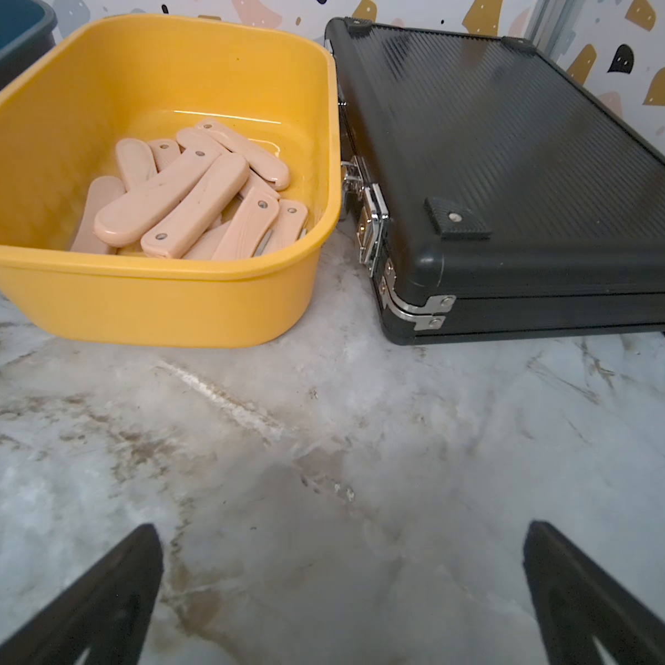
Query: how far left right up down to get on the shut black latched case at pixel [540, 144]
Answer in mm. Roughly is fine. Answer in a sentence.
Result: Getting the TCP in line with the shut black latched case takes 119 mm to the right and 80 mm up.
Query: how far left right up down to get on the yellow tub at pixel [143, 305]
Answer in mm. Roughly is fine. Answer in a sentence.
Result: Getting the TCP in line with the yellow tub takes 80 mm to the left and 31 mm up.
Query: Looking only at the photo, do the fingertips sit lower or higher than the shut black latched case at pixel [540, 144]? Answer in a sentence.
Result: In the photo, the fingertips appear lower than the shut black latched case at pixel [540, 144].
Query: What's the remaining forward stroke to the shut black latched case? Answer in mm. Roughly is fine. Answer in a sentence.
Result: The remaining forward travel before the fingers are even with the shut black latched case is 194 mm.
